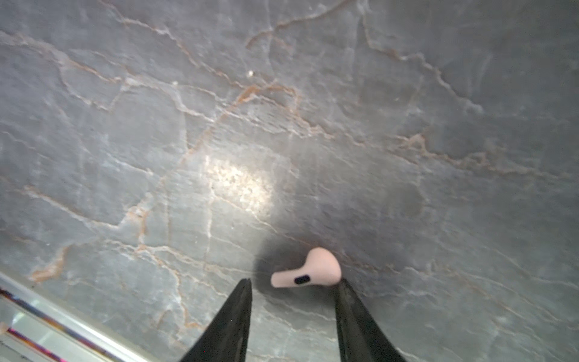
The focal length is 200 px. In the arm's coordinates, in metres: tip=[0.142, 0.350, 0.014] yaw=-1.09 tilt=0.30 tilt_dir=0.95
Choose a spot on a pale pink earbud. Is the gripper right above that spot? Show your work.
Pale pink earbud: at (320, 272)
Going straight down, the gripper lands at: (292, 289)
Error right in the image ≈ 0.014 m
Error up in the image ≈ 0.011 m
Image right, in the arm's axes = (cos(yaw), sin(yaw)) = (cos(-1.09), sin(-1.09)) = (0.462, -0.887)
Image up, in the arm's axes = (-sin(yaw), cos(yaw)) = (0.887, 0.462)
Move = error right × image right + error up × image up = 0.014 × (0.462, -0.887) + 0.011 × (0.887, 0.462) = (0.016, -0.007) m
New position = tip + move = (0.142, 0.350) + (0.016, -0.007) = (0.158, 0.343) m
Distance to move = √(0.016² + (-0.007)²) = 0.017 m
Lined up (within 0.02 m)? 0.017 < 0.02, so yes
